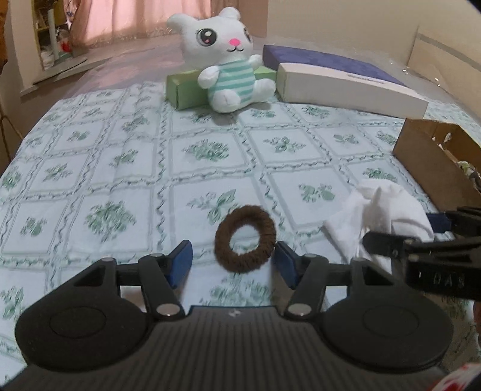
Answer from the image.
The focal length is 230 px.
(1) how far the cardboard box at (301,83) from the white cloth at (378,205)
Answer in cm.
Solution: 27.2
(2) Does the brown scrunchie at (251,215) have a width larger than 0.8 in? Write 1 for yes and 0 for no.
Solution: 1
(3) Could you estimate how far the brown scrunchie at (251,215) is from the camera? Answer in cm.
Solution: 17.9
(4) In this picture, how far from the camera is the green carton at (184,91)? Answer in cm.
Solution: 31.6
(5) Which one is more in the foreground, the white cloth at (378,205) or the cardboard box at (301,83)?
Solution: white cloth
